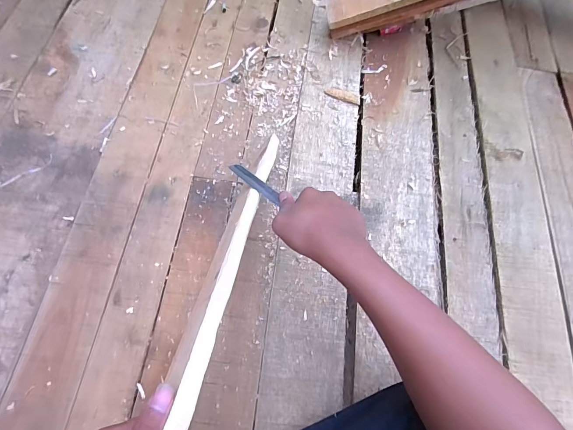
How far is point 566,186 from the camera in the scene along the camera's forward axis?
0.59 meters

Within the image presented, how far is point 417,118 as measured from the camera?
2.127 ft

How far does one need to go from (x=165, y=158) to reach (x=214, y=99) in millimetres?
152

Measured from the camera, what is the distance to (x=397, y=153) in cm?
61.6

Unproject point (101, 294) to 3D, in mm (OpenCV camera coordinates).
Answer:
(-272, 117, 488)

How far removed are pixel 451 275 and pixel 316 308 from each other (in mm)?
224

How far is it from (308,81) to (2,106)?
0.58 m

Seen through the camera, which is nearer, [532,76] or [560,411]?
[560,411]

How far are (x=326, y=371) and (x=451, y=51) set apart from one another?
0.70 meters

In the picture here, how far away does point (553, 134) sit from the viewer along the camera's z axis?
634 millimetres

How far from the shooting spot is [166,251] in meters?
0.52

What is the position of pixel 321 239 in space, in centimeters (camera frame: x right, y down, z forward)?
(3.8, 2.6, 35.9)

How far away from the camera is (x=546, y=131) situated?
0.64 meters

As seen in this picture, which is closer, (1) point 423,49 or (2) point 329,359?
(2) point 329,359

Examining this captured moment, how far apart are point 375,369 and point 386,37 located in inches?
26.42

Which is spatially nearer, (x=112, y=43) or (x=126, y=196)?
(x=126, y=196)

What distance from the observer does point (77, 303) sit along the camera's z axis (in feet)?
1.58

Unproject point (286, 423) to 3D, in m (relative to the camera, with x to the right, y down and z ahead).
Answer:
(-0.001, 0.273, 0.434)

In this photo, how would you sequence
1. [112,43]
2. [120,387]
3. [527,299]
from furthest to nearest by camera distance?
[112,43] → [527,299] → [120,387]

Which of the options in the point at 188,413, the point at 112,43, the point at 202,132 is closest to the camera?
the point at 188,413

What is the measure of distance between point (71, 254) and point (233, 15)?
591 mm

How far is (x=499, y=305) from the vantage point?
508 millimetres

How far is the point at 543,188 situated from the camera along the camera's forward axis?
58.6cm
